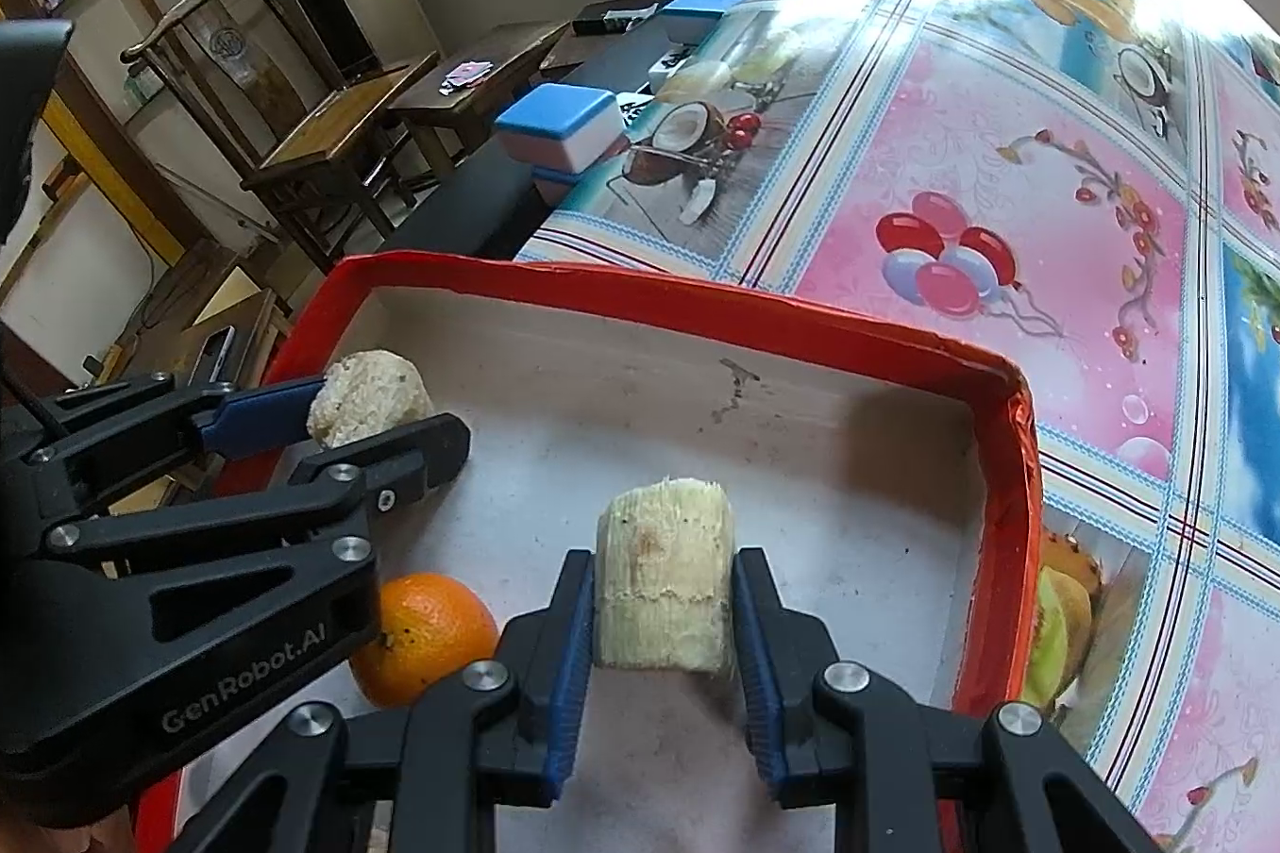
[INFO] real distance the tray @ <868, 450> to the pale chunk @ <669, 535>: 2.4 inches
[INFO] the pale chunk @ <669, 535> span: 1.4 inches
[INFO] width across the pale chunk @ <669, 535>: 1.0 inches
